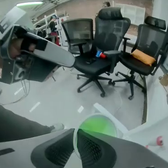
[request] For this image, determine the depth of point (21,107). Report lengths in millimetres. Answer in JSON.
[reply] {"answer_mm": 818}
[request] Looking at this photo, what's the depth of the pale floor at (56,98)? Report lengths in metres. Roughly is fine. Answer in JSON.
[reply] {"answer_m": 0.96}
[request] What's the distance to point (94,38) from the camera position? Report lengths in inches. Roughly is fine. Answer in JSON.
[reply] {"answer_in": 39}
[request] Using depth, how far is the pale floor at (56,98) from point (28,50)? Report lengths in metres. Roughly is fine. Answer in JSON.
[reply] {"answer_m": 0.97}
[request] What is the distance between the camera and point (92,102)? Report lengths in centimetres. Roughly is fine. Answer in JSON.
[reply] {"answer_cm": 92}
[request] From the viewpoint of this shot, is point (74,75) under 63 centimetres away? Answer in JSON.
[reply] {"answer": false}
